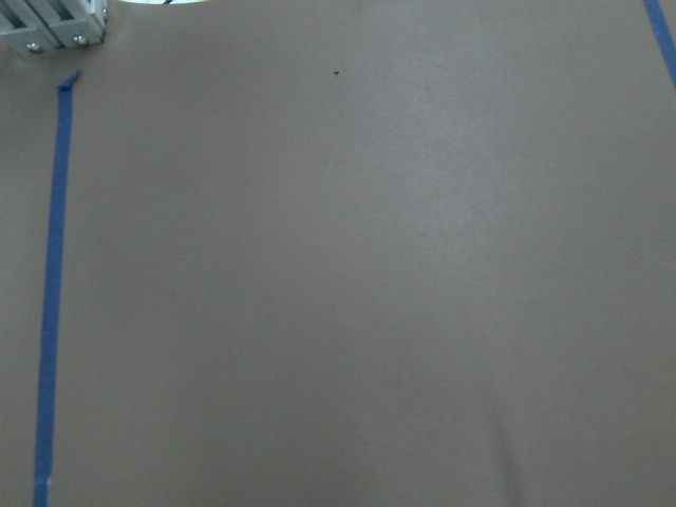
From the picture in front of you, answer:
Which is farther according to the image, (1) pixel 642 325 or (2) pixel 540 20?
(2) pixel 540 20

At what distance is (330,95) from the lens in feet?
1.061

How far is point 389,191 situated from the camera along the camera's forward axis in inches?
11.77

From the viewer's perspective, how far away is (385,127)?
0.313m

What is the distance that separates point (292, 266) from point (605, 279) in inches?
7.01

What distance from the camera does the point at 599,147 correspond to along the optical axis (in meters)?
0.299

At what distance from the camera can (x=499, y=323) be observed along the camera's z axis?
10.63 inches

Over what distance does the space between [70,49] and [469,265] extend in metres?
0.315

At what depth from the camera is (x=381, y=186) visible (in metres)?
0.300

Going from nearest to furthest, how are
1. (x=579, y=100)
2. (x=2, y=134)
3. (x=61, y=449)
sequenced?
(x=61, y=449)
(x=579, y=100)
(x=2, y=134)

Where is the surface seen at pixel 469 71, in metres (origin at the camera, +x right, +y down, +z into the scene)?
(0.086, -0.119, 0.322)

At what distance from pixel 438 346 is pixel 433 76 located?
0.177 metres

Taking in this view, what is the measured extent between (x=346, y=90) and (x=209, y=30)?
0.112m

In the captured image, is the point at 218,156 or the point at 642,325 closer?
the point at 642,325

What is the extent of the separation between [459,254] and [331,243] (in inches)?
2.98

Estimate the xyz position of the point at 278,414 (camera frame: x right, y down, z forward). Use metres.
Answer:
(-0.033, 0.087, 0.262)

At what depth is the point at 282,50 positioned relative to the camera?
33.7cm

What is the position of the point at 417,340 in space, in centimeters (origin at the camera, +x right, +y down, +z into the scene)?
(4.3, 4.9, 27.0)

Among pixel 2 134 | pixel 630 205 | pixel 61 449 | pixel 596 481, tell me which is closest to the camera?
pixel 596 481

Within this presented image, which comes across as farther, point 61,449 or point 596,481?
point 61,449

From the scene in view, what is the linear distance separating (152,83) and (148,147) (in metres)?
0.049

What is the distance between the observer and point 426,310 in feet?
0.903

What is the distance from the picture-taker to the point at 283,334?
276mm
